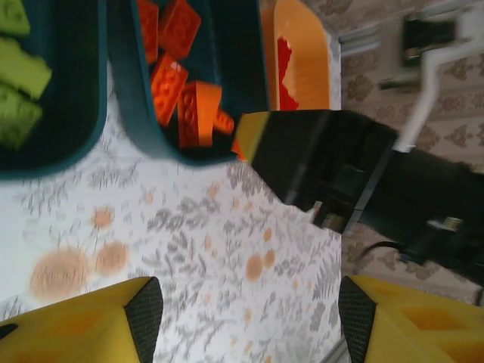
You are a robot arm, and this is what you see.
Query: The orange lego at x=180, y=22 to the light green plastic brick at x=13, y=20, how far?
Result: about 142 mm
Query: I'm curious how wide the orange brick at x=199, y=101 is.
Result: about 40 mm
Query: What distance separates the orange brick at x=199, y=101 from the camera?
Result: about 298 mm
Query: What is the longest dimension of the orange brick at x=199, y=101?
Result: about 67 mm
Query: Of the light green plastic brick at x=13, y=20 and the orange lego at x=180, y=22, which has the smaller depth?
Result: the light green plastic brick
